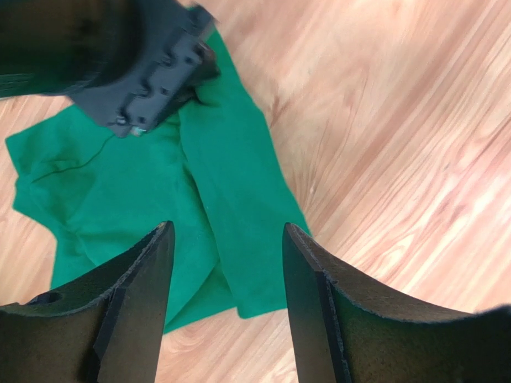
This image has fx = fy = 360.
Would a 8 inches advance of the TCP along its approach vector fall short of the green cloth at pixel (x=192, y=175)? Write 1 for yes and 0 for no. 0
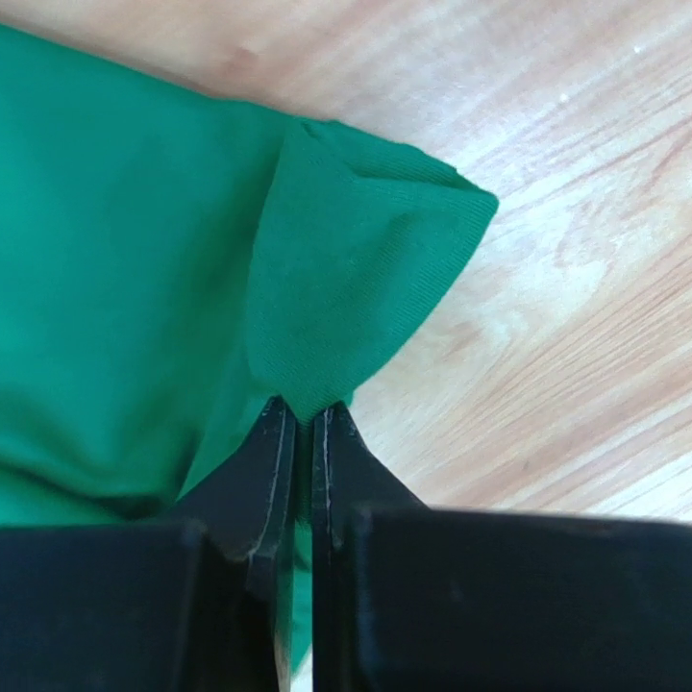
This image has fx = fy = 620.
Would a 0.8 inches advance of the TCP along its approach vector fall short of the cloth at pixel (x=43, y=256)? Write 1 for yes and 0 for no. 1
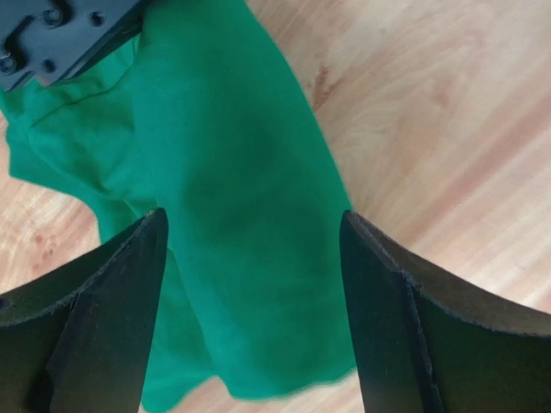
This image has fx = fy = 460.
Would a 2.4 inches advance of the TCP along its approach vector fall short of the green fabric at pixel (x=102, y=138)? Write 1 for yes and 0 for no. 1
